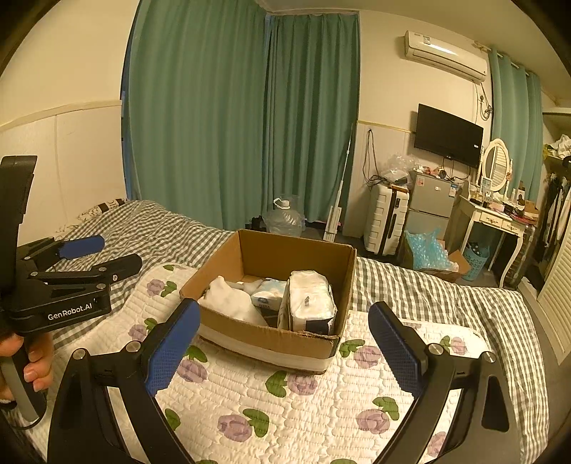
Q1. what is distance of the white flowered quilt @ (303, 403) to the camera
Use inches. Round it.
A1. ~9 inches.

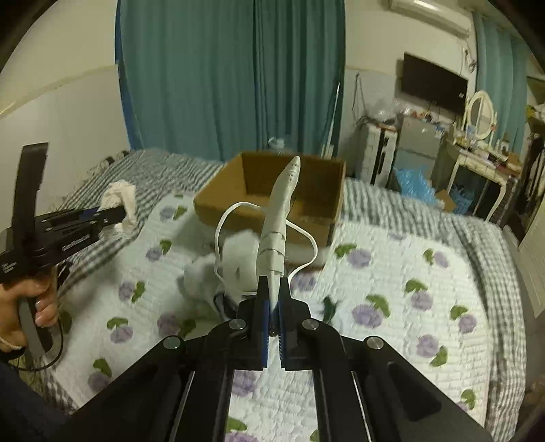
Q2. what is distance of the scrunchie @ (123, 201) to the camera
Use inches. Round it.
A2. ~8 inches.

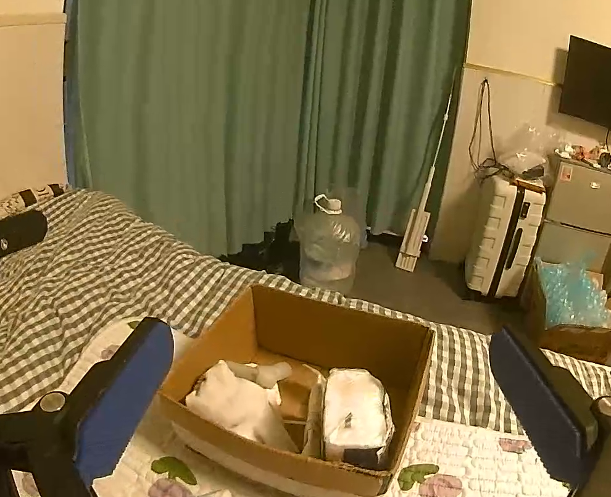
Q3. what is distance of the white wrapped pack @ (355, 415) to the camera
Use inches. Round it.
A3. ~11 inches.

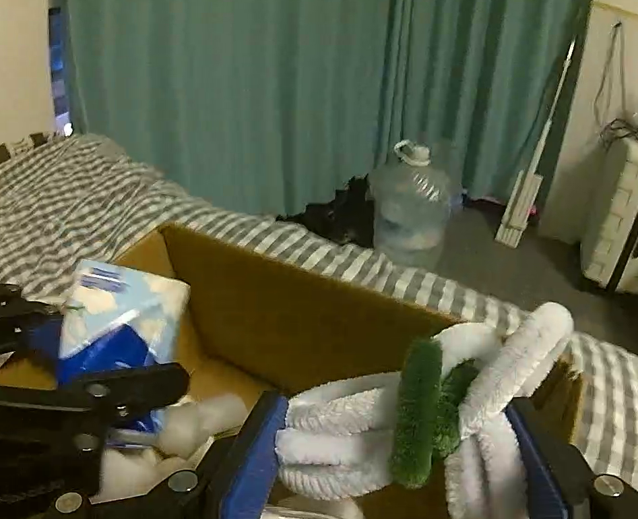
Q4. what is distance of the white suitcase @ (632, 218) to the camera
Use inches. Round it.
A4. ~46 inches.

